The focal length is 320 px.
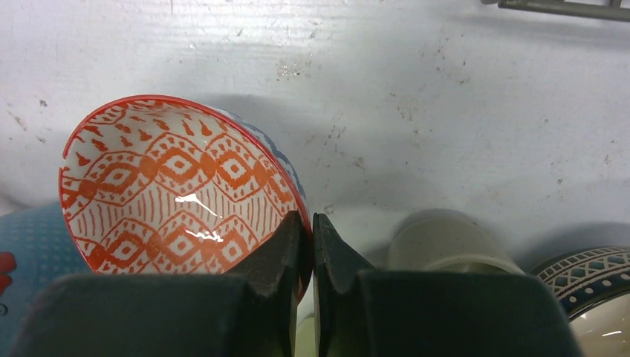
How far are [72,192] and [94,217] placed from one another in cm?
1.6

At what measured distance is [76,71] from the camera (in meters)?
0.172

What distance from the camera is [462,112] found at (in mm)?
168

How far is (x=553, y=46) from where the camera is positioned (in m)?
0.154

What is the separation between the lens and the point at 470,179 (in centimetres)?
18.1

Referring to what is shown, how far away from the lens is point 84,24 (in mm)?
163

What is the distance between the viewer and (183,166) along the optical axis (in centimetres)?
16.0

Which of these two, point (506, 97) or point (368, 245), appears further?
point (368, 245)

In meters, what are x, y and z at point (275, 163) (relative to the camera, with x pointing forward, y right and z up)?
(0.119, -0.014, 0.005)

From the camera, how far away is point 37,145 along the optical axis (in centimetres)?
18.9

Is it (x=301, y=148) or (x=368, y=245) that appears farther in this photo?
(x=368, y=245)

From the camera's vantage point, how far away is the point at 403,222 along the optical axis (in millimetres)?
193

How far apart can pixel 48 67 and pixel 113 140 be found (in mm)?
78

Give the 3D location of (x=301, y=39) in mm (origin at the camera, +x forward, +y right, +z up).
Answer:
(160, -5, 69)

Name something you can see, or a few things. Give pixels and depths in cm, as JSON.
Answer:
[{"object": "blue-white patterned bowl", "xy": [587, 275], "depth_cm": 14.6}, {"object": "red patterned bowl", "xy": [171, 193], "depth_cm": 16.4}, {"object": "small olive mug", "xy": [446, 242], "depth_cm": 15.5}]

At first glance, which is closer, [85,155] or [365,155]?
[85,155]

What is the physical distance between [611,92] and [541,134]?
0.036 m

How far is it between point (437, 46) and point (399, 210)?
3.57 inches
